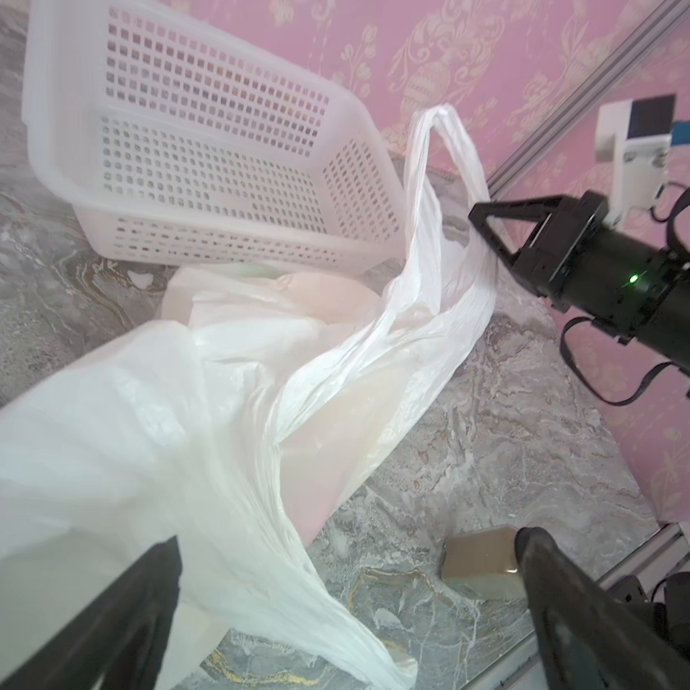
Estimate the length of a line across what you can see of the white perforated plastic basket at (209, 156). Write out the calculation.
Actual size ~ 36.6 cm
Edges: (26, 124), (383, 144)
Size in pixels = sqrt((383 - 26)**2 + (144 - 124)**2) = 358 px
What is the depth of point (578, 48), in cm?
69.2
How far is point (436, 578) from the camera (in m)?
0.380
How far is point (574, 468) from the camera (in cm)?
58.3
